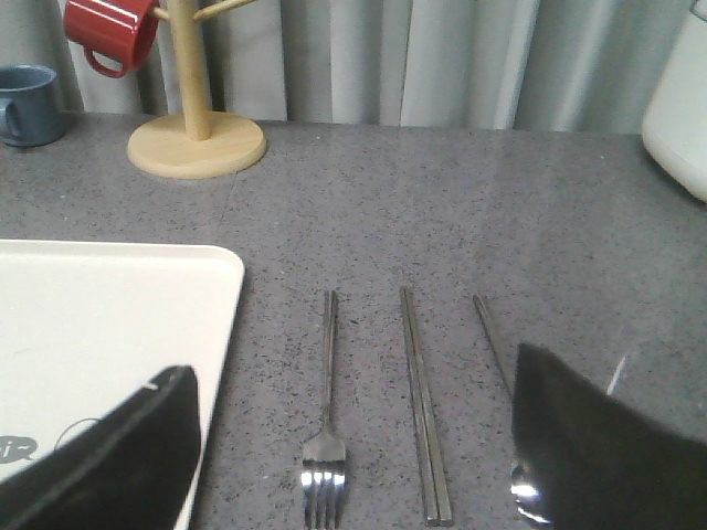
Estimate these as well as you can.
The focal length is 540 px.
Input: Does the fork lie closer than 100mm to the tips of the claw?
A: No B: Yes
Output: A
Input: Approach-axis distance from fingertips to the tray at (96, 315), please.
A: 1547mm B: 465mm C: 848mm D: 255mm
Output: D
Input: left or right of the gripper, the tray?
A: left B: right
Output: A
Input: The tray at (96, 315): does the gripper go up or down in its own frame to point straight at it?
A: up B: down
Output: B
